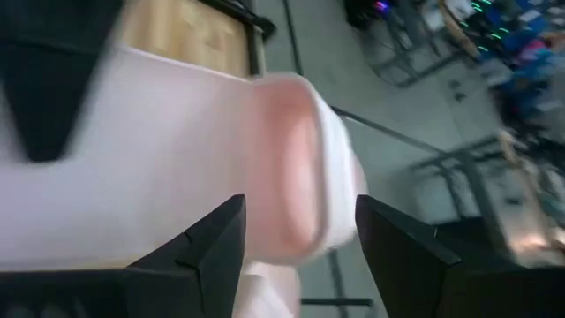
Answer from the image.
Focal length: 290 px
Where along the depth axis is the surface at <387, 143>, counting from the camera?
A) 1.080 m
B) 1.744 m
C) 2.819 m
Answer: C
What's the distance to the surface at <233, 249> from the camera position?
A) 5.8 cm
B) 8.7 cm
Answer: B
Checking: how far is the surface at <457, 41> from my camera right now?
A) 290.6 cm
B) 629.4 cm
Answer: A
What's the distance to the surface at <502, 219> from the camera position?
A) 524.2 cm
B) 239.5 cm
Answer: B
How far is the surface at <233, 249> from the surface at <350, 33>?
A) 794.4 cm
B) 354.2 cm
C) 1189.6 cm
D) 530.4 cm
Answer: B
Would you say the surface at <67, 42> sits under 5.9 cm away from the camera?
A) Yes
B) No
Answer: B
